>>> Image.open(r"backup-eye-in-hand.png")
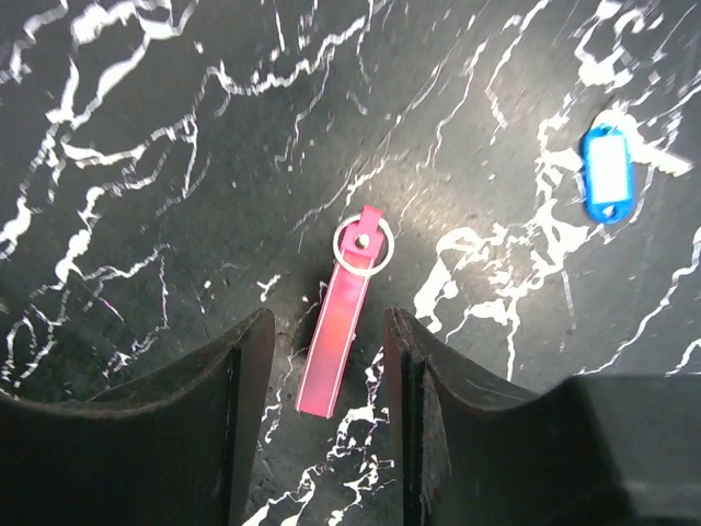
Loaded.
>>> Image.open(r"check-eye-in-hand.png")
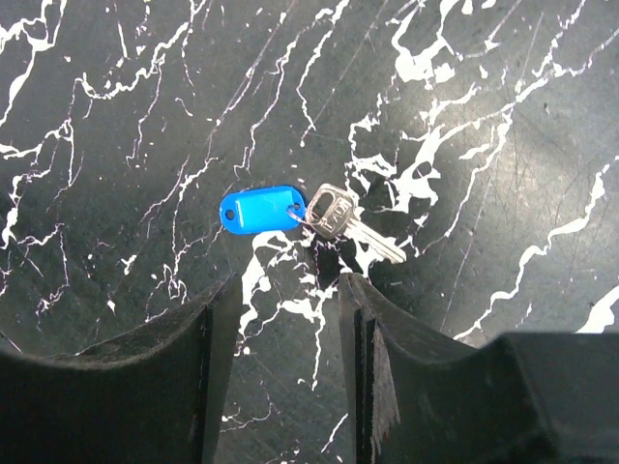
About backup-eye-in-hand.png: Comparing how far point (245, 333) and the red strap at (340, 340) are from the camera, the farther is the red strap at (340, 340).
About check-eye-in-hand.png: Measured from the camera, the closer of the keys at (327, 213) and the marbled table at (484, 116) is the marbled table.
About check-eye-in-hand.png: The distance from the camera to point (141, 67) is 21 centimeters.
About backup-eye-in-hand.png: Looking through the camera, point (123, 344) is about 22 centimeters away.
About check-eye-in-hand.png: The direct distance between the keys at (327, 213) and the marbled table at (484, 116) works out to 8 centimeters.
